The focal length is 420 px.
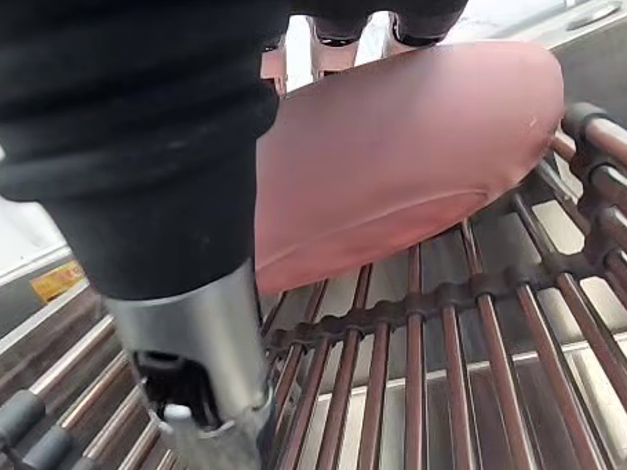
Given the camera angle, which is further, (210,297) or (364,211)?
(364,211)

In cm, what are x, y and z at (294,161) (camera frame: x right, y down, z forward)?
(-0.5, -1.9, 10.4)

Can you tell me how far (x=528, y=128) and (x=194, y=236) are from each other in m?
0.08

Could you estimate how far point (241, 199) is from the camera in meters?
0.06

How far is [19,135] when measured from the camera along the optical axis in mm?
46

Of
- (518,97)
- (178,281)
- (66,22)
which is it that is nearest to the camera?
(66,22)

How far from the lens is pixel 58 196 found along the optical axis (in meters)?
0.05

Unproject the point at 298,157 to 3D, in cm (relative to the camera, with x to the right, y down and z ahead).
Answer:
(-0.4, -1.9, 10.4)

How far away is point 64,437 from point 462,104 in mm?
143

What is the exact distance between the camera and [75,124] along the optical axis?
4.4 centimetres

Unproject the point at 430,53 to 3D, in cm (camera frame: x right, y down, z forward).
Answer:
(2.5, -3.9, 9.0)

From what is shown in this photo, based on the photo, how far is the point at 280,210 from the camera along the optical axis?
10.9 centimetres

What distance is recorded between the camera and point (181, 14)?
0.141ft

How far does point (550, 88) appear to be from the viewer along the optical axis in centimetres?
9.6

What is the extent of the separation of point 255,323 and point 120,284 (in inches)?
0.87

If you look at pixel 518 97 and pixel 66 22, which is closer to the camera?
pixel 66 22

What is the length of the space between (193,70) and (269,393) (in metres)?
0.05

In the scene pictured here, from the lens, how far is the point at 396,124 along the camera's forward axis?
3.93 inches

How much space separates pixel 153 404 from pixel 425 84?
0.281 feet

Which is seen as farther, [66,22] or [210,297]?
[210,297]

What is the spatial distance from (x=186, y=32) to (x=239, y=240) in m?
0.03

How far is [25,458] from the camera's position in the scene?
10.9 centimetres

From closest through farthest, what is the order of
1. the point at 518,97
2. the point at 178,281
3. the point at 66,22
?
the point at 66,22
the point at 178,281
the point at 518,97
